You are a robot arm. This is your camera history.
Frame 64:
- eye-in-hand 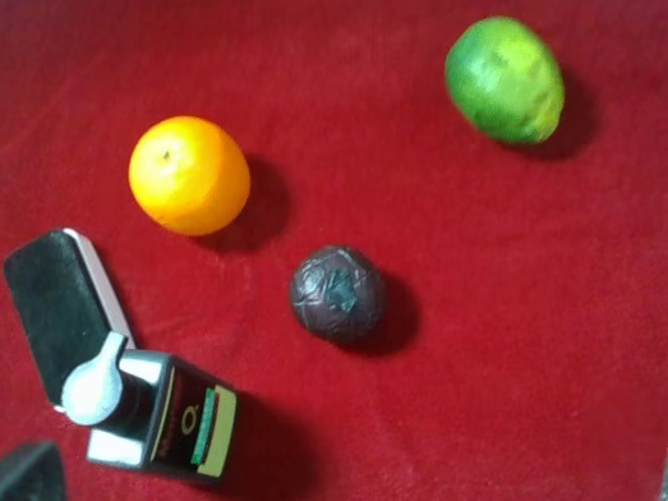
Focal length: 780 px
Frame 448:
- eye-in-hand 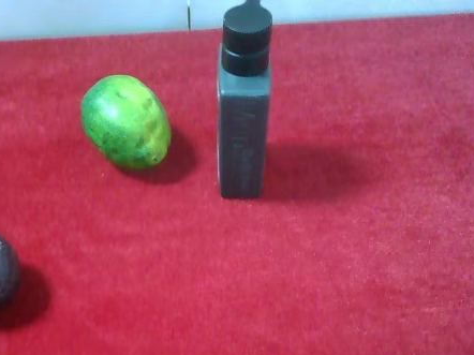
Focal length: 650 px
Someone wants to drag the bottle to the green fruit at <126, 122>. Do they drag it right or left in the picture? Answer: left
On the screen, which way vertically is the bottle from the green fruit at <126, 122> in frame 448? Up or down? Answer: up
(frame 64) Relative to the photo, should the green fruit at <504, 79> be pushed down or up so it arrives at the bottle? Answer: down
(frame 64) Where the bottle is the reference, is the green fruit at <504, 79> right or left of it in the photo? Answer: right
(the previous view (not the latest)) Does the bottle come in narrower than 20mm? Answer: no
